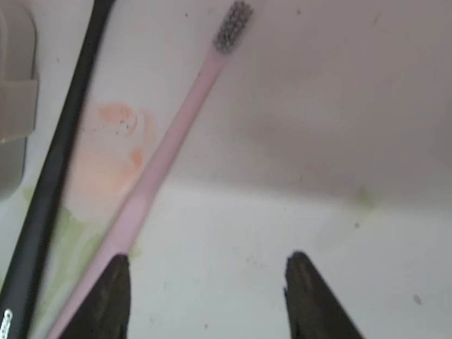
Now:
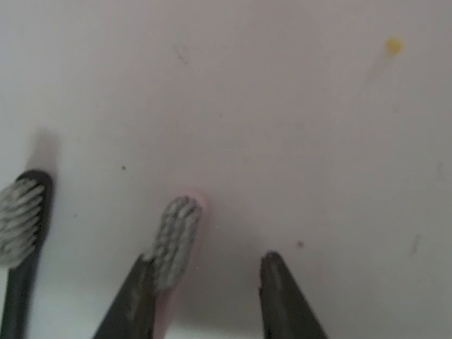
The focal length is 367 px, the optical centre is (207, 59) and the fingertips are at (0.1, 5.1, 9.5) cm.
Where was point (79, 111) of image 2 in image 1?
out of view
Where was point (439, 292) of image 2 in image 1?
[386, 53]
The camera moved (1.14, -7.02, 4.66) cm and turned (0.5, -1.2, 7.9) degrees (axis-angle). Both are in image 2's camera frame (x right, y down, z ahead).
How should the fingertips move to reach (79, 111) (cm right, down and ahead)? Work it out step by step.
Same point in image 1: out of view, so can't triangulate
Estimated depth ≈ 11.0 cm
Right of the camera ≈ -3.8 cm
Down from the camera ≈ 1.4 cm
From the fingertips = (right, down, depth) - fingertips = (-3.8, 1.4, 11.0) - (0.1, 5.1, 9.5) = (-3.9, -3.7, 1.5) cm
Between the fingers? no
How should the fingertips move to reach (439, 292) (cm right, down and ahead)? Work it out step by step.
Same point in image 1: (386, 53)
Lens distortion: small
Corrected for the turn = (386, 53) rotated by (-0.5, 1.2, -7.9) degrees = (393, 31)
Disparity in y = 31 - 292 = -261 px
Pixels from centre = 31 - 59 = -28 px
Depth = (focal length * move down - pixels from centre * move ahead) / disparity = (367 * (-7.02) - (-28) * 4.66) / (-261) = (-2576.34 - (-130.48)) / (-261) = -2445.86 / (-261) = 9.4 cm
Right of the camera ≈ 6.0 cm
Down from the camera ≈ 5.5 cm
From the fingertips = (right, down, depth) - fingertips = (6.0, 5.5, 9.4) - (0.1, 5.1, 9.5) = (5.9, 0.4, -0.1) cm
Between the fingers? no
